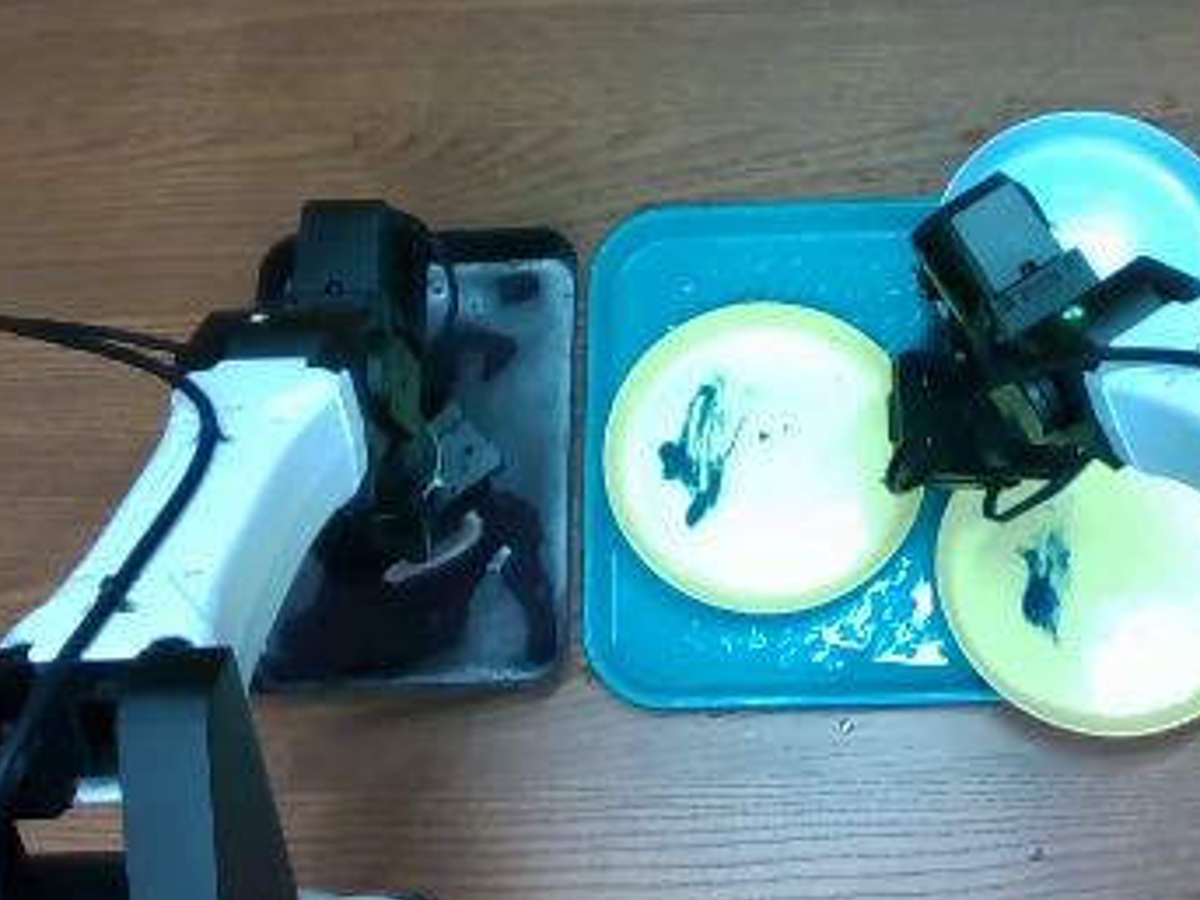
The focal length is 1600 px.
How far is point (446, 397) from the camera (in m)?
0.818
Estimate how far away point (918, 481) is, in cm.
81.7
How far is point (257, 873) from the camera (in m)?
0.462
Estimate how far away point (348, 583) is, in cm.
78.2
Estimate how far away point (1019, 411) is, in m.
0.674
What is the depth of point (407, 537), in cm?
79.2
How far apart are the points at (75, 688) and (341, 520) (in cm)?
33.5
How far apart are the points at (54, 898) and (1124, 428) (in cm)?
40.5
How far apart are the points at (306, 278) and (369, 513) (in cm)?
12.1
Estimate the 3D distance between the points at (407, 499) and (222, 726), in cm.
31.9
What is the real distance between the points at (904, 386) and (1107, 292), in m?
0.172
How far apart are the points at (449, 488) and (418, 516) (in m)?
0.022
